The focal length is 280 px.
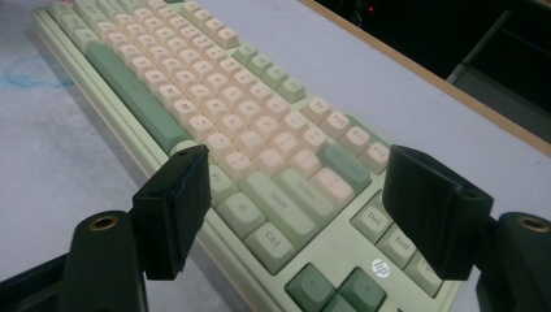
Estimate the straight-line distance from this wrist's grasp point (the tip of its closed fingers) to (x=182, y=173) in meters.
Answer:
0.049

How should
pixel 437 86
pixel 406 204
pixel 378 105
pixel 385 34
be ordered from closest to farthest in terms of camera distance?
pixel 406 204
pixel 378 105
pixel 437 86
pixel 385 34

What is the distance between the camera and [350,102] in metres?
0.307

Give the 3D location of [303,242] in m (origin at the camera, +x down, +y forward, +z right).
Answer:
(0.046, 0.149, 0.015)

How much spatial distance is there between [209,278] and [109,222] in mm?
97

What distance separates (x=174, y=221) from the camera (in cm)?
6.9

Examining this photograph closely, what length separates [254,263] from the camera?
0.140m

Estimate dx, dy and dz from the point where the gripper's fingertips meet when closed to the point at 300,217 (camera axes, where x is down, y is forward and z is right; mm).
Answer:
(27, 42, 5)

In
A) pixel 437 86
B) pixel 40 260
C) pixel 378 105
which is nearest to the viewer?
pixel 40 260

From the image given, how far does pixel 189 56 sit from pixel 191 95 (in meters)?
0.047

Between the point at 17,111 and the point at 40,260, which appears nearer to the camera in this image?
the point at 40,260

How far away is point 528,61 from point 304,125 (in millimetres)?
1575

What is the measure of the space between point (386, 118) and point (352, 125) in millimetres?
96

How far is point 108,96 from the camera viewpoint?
192 millimetres

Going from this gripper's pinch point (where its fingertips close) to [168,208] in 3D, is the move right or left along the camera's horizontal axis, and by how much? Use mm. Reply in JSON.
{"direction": "left", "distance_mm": 34}

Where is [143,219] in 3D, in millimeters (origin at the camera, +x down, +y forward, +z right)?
(15, 67, -31)

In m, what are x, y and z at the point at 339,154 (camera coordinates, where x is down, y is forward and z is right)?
(-0.001, 0.191, 0.044)

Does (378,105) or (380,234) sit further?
(378,105)

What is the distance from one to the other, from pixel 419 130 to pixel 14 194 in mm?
337

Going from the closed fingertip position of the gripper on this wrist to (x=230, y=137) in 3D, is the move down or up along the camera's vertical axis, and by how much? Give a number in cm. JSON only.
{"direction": "up", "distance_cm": 1.9}

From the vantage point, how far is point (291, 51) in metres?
0.351

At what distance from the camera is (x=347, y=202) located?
17.4cm

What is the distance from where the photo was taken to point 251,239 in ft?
0.473

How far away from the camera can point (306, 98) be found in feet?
0.768

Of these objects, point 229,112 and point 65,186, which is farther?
point 229,112

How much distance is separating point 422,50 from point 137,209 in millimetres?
1786

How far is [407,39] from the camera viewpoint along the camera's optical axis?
62.18 inches
